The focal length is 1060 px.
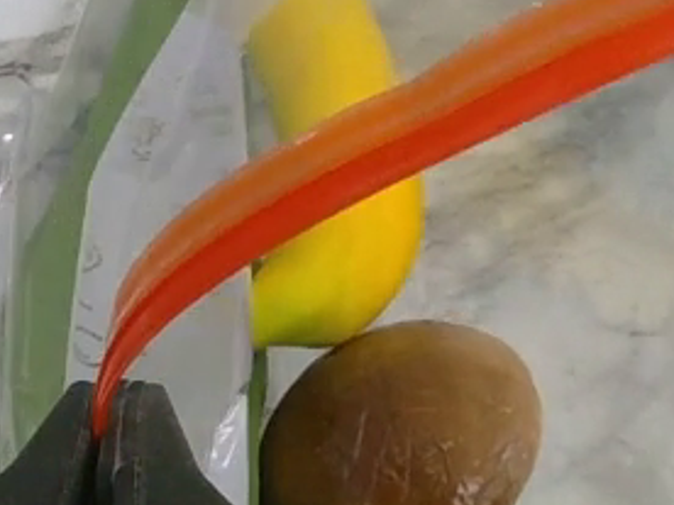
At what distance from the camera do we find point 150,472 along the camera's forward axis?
0.105m

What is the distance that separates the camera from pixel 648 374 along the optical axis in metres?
0.386

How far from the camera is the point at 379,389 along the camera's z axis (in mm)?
255

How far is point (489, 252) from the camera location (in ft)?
1.220

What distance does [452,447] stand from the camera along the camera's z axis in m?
0.249

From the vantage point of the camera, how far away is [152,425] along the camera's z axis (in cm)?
12.1

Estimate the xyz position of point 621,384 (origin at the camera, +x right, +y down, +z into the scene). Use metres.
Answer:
(0.095, 0.045, 0.381)

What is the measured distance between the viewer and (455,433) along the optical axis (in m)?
0.250

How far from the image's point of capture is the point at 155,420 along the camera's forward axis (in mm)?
123

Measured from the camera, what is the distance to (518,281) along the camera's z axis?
37.4cm
